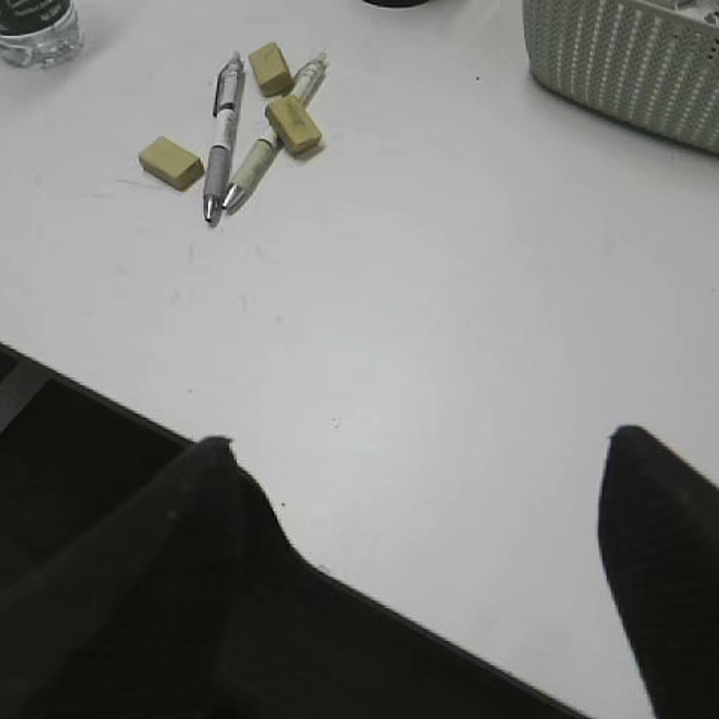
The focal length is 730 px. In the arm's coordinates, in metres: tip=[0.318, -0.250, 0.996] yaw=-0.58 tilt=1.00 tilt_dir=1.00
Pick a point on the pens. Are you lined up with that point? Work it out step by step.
Pens: at (226, 135)
Where the gripper would land if it went straight down: (431, 675)
Error right in the picture ≈ -0.120 m
Error up in the picture ≈ 0.310 m
Picture right, in the arm's axes = (cos(yaw), sin(yaw)) = (cos(-0.58), sin(-0.58)) = (0.836, -0.548)
Picture up, in the arm's axes = (-sin(yaw), cos(yaw)) = (0.548, 0.836)
Move = error right · picture right + error up · picture up = -0.120 · (0.836, -0.548) + 0.310 · (0.548, 0.836) = (0.070, 0.325) m
Goal = tip + move = (0.318, -0.250) + (0.070, 0.325) = (0.388, 0.075) m
Length of the move = √(0.070² + 0.325²) = 0.332 m
Lined up (within 0.02 m)? 0.332 ≥ 0.02, so no
